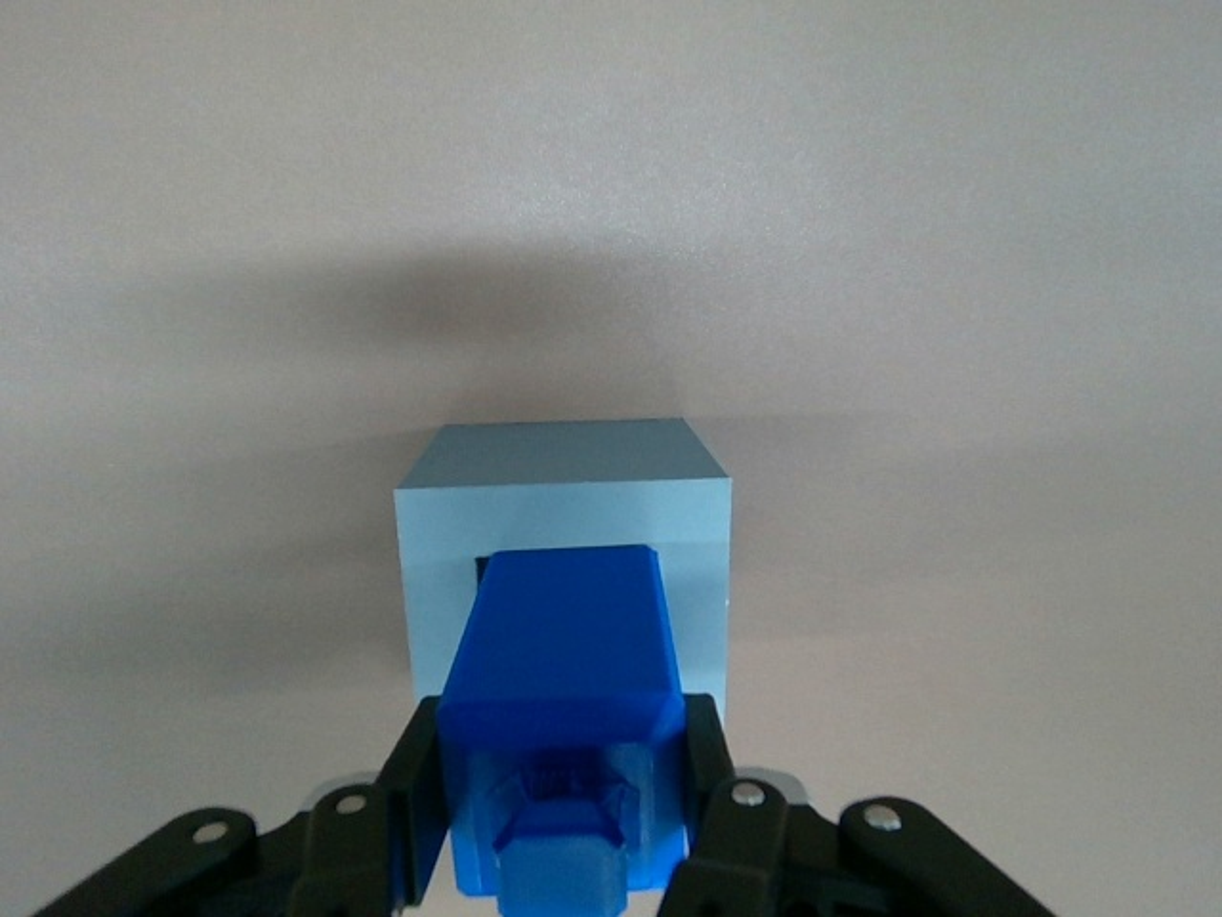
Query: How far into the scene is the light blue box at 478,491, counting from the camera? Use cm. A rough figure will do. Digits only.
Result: 19
